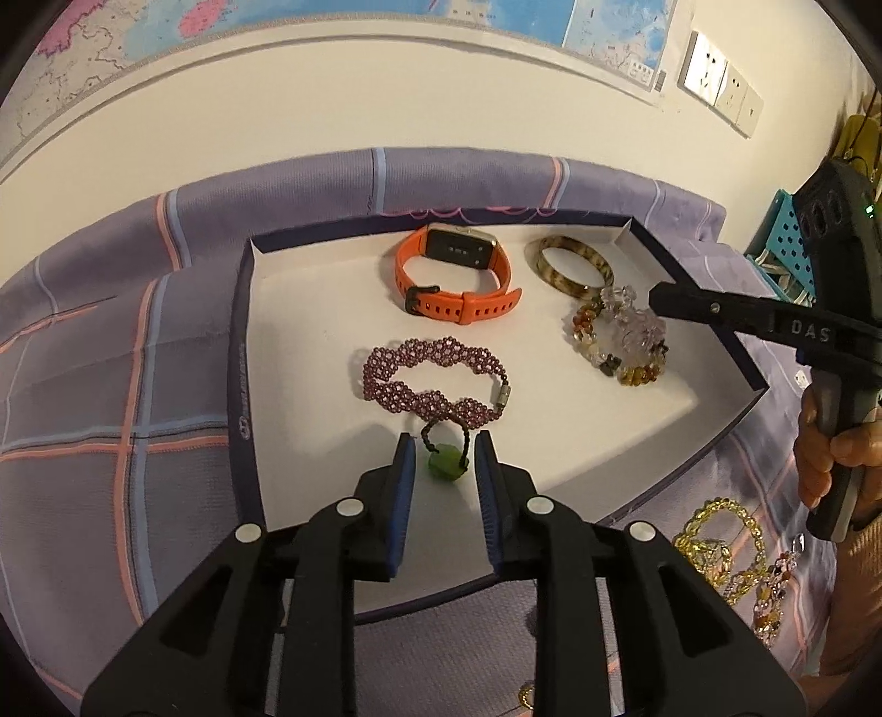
| camera range to the green pendant at column 445, row 466 (centimeters) | 12.6 |
| the green pendant at column 445, row 466 width (centimeters) | 1.5 |
